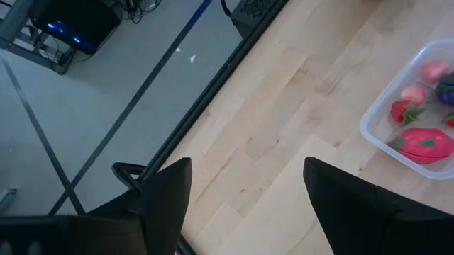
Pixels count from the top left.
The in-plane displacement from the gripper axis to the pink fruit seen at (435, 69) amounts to 283 mm right and 25 mm up.
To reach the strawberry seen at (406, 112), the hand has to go right.
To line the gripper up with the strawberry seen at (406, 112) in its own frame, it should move 239 mm right and 31 mm down.
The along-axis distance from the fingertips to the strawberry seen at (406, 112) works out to 214 mm.
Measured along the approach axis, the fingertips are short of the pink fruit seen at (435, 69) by 237 mm.
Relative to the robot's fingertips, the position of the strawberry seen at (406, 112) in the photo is higher.
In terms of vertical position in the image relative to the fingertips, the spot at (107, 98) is further up.
